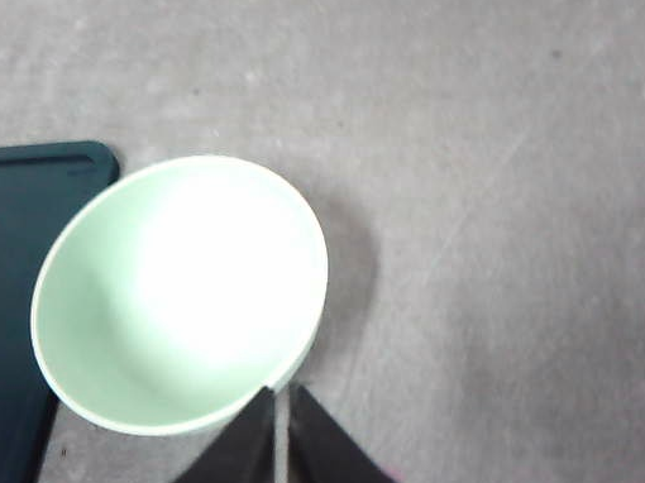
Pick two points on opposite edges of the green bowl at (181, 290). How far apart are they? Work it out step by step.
True size: about 13.5 cm
Edge pixels: (44, 376), (315, 216)
Size in the image = sqrt((315 - 44)^2 + (376 - 216)^2) = 315 px
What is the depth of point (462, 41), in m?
0.363
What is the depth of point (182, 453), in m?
0.273
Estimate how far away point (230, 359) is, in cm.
29.1
